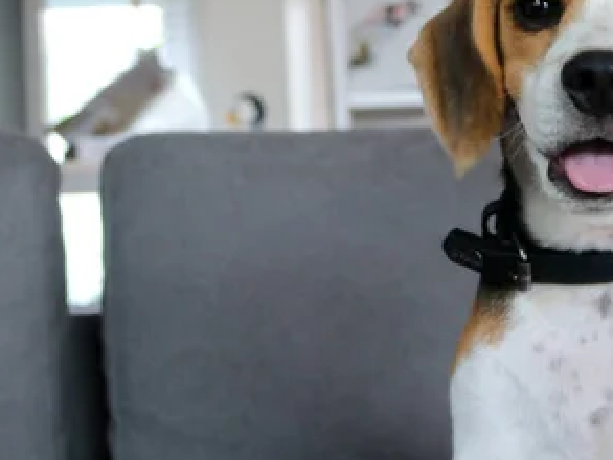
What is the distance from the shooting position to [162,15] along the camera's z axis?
2634 millimetres

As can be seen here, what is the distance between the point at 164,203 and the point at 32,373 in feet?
0.65

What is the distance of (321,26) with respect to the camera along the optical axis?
2.32 metres

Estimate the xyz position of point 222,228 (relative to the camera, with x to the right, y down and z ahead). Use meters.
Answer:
(-0.08, 0.00, 1.13)

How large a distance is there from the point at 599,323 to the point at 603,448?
0.25ft

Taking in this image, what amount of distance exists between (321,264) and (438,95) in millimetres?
380

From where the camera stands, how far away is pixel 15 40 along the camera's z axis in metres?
2.58

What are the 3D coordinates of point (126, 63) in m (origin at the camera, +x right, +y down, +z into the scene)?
(-0.38, -0.36, 2.58)

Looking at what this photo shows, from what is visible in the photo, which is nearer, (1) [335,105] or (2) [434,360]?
(2) [434,360]

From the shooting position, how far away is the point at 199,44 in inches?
104

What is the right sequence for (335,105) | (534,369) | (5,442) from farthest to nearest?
(335,105), (5,442), (534,369)

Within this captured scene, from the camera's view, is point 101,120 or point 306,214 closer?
point 306,214

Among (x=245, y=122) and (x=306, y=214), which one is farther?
(x=245, y=122)

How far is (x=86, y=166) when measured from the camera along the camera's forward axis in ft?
7.33

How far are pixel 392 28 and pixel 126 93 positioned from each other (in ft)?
1.80

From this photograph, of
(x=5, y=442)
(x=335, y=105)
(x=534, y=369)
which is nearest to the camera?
(x=534, y=369)

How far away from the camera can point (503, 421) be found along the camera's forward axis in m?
0.74

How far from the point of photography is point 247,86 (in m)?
2.63

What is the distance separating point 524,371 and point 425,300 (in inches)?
15.4

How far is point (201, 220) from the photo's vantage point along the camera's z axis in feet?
3.72

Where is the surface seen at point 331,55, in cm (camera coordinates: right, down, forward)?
(5, -33, 225)

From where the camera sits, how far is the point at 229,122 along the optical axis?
2.60m

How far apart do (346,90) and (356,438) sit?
4.05 ft
